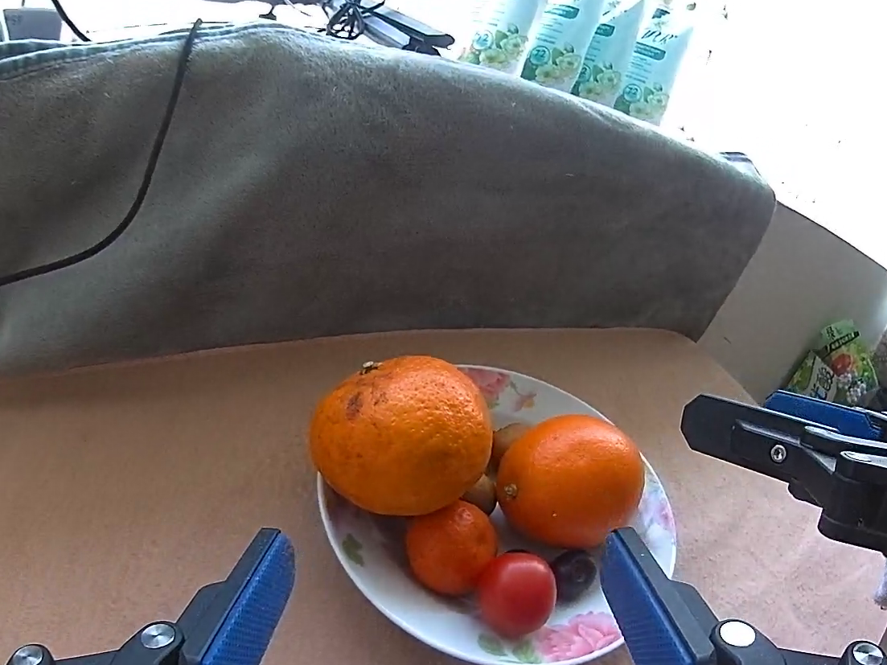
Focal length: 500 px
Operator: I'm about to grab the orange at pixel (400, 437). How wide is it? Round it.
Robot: about 7 cm
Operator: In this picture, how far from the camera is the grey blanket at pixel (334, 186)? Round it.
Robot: about 23 cm
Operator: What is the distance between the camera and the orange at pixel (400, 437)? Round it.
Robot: about 17 cm
